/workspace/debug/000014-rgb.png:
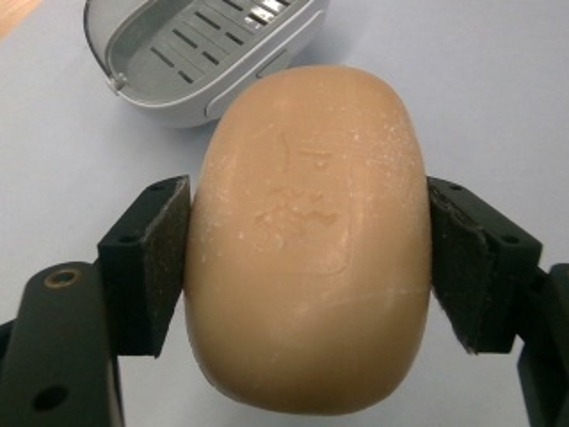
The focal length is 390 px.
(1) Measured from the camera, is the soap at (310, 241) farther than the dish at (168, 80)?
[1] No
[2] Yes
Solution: 1
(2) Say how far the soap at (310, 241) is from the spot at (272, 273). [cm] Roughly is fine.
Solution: 1 centimeter.
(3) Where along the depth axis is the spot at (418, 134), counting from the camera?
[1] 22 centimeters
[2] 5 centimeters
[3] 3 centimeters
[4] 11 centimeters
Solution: 1
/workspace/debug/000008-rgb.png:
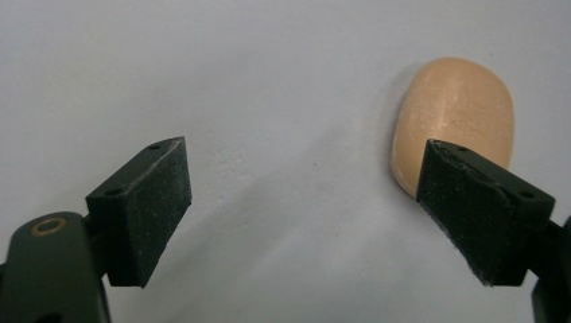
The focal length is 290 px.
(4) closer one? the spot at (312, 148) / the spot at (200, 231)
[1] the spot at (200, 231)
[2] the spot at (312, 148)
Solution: 1
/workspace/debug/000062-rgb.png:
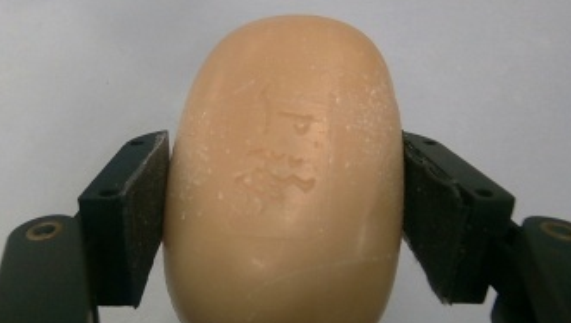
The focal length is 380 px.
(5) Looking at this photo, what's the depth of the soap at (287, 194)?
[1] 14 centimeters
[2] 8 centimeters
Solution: 2
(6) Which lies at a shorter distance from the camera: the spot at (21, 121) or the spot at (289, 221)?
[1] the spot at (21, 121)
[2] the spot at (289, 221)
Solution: 2
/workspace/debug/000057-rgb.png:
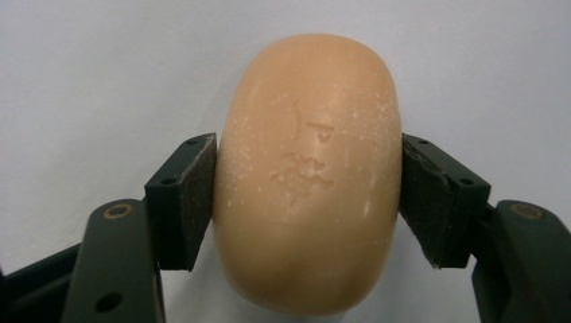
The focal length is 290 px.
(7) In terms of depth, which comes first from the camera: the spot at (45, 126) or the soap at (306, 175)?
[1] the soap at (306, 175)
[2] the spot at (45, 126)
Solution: 1
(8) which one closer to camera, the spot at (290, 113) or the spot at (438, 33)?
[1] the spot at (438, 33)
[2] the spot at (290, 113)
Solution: 2
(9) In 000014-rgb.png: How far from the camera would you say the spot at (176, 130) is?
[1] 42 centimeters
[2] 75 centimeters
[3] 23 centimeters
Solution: 3
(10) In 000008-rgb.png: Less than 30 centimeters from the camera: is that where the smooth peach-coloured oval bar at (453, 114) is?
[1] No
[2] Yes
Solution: 2
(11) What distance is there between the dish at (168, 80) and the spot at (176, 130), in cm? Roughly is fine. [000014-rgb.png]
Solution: 4 centimeters.
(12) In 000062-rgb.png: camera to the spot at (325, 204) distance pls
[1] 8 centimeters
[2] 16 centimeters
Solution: 1
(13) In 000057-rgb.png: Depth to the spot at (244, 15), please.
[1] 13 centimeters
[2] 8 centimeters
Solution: 1
